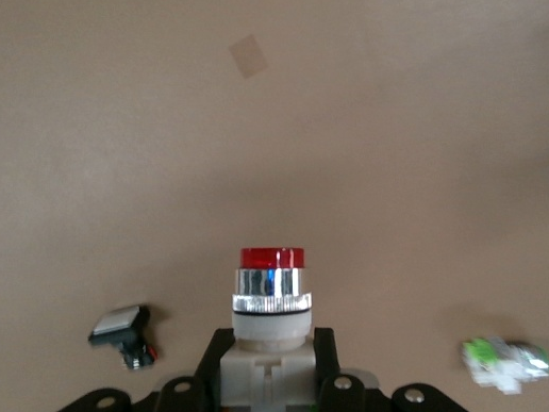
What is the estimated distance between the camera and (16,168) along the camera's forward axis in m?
0.40

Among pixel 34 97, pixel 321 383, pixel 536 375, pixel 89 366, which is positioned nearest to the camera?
pixel 321 383

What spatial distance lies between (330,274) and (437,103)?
0.17 m

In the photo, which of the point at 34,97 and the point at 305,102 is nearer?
the point at 305,102

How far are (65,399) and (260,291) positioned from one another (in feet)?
1.43

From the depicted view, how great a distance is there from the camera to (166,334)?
1.401 ft

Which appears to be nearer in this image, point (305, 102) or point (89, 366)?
point (305, 102)

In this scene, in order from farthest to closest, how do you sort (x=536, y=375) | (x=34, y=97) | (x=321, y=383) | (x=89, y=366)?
(x=89, y=366) → (x=34, y=97) → (x=536, y=375) → (x=321, y=383)

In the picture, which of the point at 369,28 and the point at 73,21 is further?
the point at 73,21

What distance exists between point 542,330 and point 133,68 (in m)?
0.43

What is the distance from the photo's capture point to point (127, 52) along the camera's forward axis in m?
0.36

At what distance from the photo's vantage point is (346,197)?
358 millimetres

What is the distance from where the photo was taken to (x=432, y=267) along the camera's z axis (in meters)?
0.36

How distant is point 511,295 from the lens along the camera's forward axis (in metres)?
0.36

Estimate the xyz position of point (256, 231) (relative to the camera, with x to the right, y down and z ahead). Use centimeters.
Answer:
(-1.6, 2.3, 38.0)

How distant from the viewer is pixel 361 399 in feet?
0.36

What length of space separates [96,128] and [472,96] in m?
0.33

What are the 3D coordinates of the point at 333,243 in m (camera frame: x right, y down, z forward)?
(0.054, 0.033, 0.371)

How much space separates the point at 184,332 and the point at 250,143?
205 mm

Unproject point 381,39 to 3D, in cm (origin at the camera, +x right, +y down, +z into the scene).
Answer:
(8.5, -13.2, 31.9)

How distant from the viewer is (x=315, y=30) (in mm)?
325

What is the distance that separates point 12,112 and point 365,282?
36.0cm

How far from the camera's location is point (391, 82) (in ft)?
1.07
